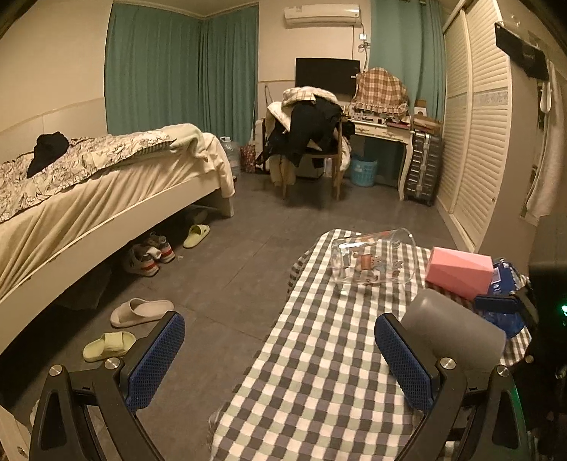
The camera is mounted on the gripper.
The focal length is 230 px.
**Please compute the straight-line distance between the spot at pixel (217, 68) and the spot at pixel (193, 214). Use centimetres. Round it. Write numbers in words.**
Two hundred fifty-four centimetres.

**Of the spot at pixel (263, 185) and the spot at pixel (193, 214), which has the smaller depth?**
The spot at pixel (193, 214).

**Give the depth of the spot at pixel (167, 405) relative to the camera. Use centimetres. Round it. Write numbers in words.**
Forty-nine centimetres.

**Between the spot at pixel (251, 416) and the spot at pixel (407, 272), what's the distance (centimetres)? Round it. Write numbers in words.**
Twenty-two centimetres.

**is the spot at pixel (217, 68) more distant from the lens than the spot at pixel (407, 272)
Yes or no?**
Yes.

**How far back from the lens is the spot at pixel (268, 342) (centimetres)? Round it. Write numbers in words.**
Twenty centimetres.

